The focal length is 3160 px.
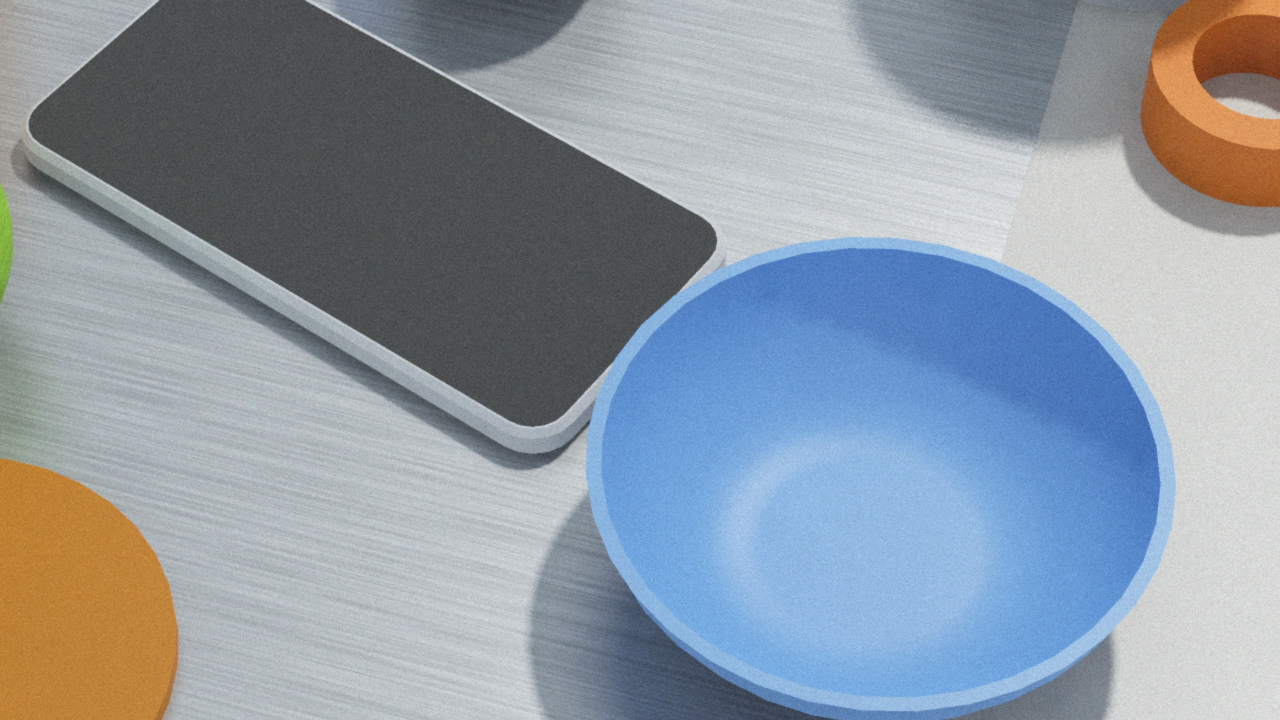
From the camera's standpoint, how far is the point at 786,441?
652mm

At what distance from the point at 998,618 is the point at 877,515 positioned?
0.111 feet

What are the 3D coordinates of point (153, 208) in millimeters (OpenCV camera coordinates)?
(-106, -33, 686)

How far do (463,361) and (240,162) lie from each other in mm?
75

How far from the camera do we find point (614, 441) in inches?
24.50

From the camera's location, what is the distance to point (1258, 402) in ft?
2.19

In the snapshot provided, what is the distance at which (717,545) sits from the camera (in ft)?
2.09

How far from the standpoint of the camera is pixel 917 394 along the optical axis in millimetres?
655

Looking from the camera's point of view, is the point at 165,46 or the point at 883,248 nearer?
the point at 883,248

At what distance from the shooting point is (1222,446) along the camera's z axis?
65.9 centimetres

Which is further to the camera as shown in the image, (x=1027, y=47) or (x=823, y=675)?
(x=1027, y=47)

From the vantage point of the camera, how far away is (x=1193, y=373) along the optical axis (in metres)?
0.67

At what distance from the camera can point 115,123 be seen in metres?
0.70

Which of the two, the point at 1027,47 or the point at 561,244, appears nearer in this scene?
the point at 561,244

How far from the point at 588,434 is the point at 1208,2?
193mm

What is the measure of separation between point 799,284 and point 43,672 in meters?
0.17

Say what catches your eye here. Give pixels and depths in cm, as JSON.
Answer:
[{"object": "phone", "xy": [376, 205], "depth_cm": 68.7}]

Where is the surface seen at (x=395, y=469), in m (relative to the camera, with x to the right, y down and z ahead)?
(-0.050, 0.023, 0.653)
